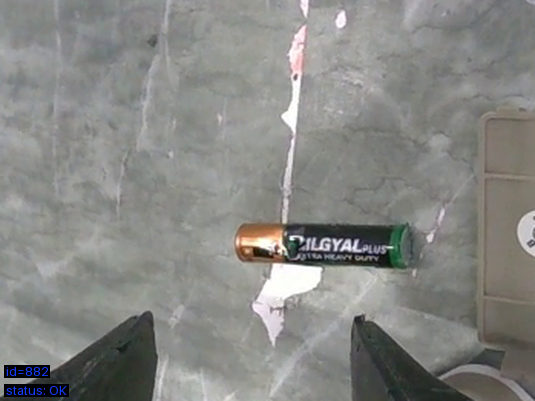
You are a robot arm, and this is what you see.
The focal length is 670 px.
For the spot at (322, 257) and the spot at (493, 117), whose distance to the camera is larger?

spot at (322, 257)

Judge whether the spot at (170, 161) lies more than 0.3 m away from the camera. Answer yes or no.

no

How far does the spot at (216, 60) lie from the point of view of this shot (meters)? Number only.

0.154

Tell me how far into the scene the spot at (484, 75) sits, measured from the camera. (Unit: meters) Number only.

0.127

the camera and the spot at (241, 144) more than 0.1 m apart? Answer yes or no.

yes

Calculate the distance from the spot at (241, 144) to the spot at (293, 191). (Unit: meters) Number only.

0.017

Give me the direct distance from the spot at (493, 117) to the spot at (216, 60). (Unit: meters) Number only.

0.063

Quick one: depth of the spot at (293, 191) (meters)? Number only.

0.159

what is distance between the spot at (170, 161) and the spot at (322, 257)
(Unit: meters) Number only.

0.049

